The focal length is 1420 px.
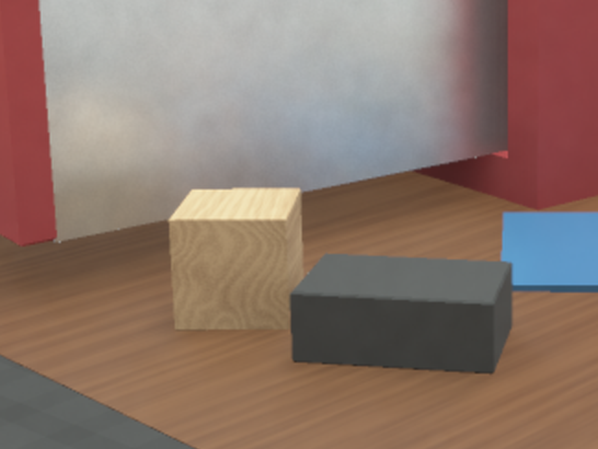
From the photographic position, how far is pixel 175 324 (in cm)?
41.9

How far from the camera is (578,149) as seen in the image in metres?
0.530

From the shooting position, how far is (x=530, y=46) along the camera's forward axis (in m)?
0.511

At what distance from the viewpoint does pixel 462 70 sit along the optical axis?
52.6 centimetres

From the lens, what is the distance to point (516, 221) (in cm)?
50.3

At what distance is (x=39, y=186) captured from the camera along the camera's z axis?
1.449 feet

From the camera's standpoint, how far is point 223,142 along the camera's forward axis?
47.6 centimetres

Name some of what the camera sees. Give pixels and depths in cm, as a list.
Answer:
- block (402, 313): 37.8 cm
